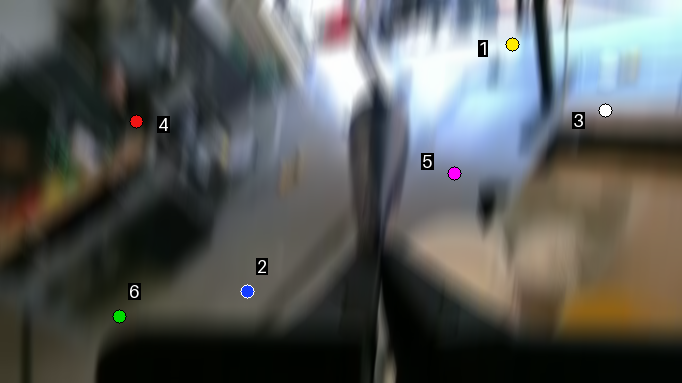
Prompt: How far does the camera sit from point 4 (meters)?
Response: 2.83

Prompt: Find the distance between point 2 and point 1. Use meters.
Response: 2.89

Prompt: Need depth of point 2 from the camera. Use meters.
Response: 2.00

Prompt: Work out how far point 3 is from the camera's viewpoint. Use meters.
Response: 0.66

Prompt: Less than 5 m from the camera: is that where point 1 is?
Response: yes

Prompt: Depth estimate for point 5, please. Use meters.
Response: 2.04

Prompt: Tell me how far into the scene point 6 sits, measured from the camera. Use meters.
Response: 2.38

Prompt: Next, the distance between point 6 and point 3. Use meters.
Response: 2.86

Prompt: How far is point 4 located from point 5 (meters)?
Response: 2.51

